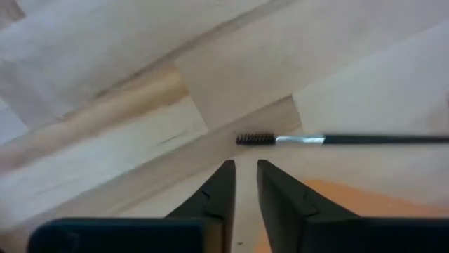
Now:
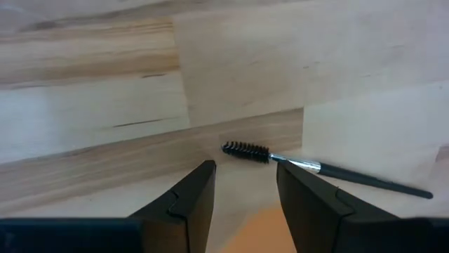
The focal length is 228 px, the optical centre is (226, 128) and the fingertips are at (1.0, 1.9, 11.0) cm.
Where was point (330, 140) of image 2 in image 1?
[326, 114]
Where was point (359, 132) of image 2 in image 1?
[351, 101]
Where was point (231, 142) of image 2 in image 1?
[241, 136]
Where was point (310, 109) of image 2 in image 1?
[298, 94]
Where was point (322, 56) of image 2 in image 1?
[294, 50]
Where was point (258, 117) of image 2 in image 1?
[258, 110]
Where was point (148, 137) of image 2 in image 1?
[183, 145]
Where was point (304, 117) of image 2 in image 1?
[295, 101]
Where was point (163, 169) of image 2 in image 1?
[200, 167]
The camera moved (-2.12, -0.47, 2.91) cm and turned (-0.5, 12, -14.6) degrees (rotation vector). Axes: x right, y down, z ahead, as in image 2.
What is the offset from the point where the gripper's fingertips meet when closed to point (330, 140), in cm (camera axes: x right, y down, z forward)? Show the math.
Same point in image 1: (326, 114)
Lens distortion: small
Corrected for the turn = (326, 114) rotated by (0.5, -12, 14.6) degrees = (274, 131)
Disparity in x = 274 - 330 = -56 px
Pixels from centre = 274 - 226 = 48 px
Depth = (focal length * move right - pixels from centre * move ahead) / disparity = (228 * (-2.12) - 48 * 2.91) / (-56) = (-483.36 - 139.68) / (-56) = -623.04 / (-56) = 11.1 cm
Right of the camera = (x - centre x) * depth / focal length = (330 - 226) * 11.1 / 228 = 5.1 cm
Down from the camera = (y - centre y) * depth / focal length = (140 - 128) * 11.1 / 228 = 0.6 cm
Offset = (right, down, depth) - fingertips = (5.1, 0.6, 11.1) - (1.0, 1.9, 11.0) = (4.1, -1.3, 0.1) cm
Between the fingers? maybe
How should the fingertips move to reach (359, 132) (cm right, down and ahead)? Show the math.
Same point in image 1: (351, 101)
Lens distortion: small
Corrected for the turn = (351, 101) rotated by (0.5, -12, 14.6) degrees = (298, 125)
Disparity in x = 298 - 359 = -61 px
Pixels from centre = 298 - 226 = 72 px
Depth = (focal length * move right - pixels from centre * move ahead) / disparity = (228 * (-2.12) - 72 * 2.91) / (-61) = (-483.36 - 209.52) / (-61) = -692.88 / (-61) = 11.4 cm
Right of the camera = (x - centre x) * depth / focal length = (359 - 226) * 11.4 / 228 = 6.7 cm
Down from the camera = (y - centre y) * depth / focal length = (132 - 128) * 11.4 / 228 = 0.2 cm
Offset = (right, down, depth) - fingertips = (6.7, 0.2, 11.4) - (1.0, 1.9, 11.0) = (5.7, -1.7, 0.4) cm
Between the fingers? no
